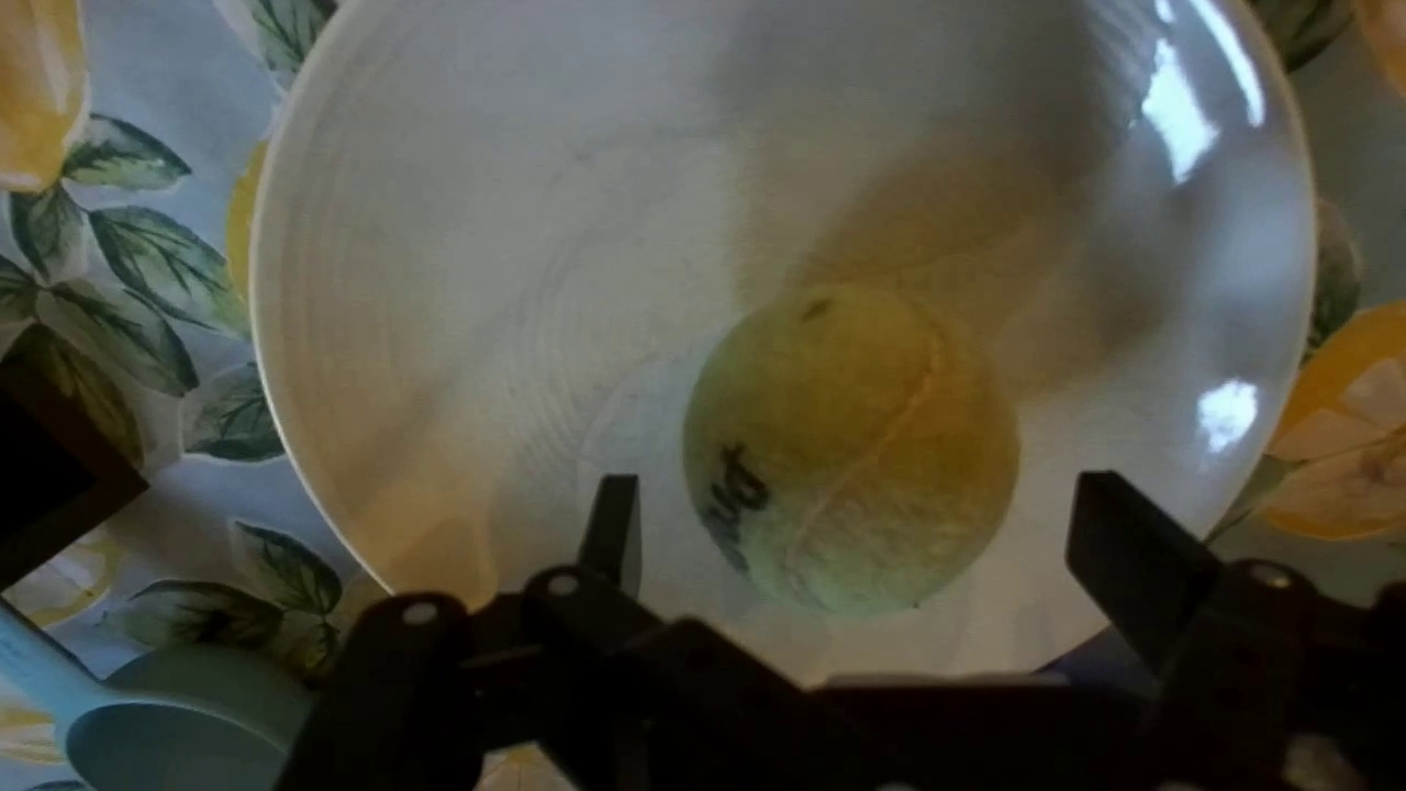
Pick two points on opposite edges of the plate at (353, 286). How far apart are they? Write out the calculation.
Real size ~ 21.1 cm
Edge pixels: (256, 342), (1304, 342)
Size in pixels = 1304 - 256 = 1048 px
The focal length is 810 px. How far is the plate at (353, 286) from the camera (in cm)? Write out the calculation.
Distance = focal length * real size / size in pixels = 810 * 21.1 / 1048 = 16.3 cm
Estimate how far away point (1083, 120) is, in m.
0.16
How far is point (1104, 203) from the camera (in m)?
0.17
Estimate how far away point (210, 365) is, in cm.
20.3
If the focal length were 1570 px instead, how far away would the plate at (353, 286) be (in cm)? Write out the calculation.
Distance = focal length * real size / size in pixels = 1570 * 21.1 / 1048 = 31.6 cm
